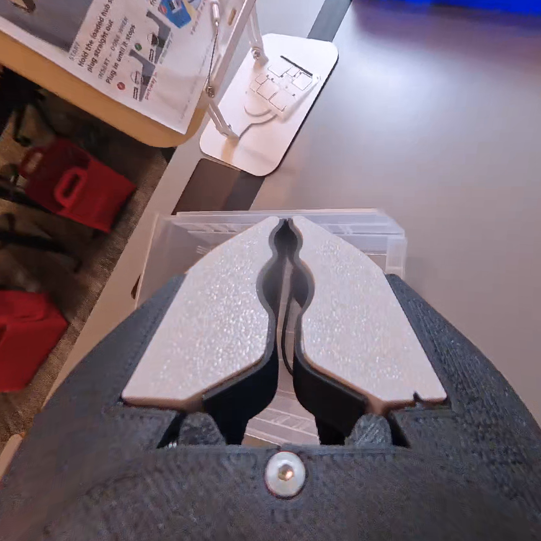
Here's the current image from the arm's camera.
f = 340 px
Query: Tell me by how much the spot at [22, 227] is farther from the camera than the spot at [400, 328]. Tell me briefly.
Result: Around 210.0 centimetres, I think.
Query: Which is further into the scene, the spot at [85, 480] or the spot at [282, 424]? Answer in a sentence.
Result: That's the spot at [282, 424].
Query: What's the distance between the spot at [372, 45] and the spot at [400, 328]? Tell me briefly.
Result: About 50.3 centimetres, straight-line.
Query: the depth at the spot at [337, 139]? Answer in a sentence.
Result: It's 44.2 centimetres away.
Query: Camera distance of the spot at [329, 172]? Answer in a sentence.
Result: The spot at [329, 172] sits about 43.9 centimetres away.
Query: The spot at [372, 45] is how far from the camera? Tell me briefly.
Result: Approximately 44.0 centimetres.
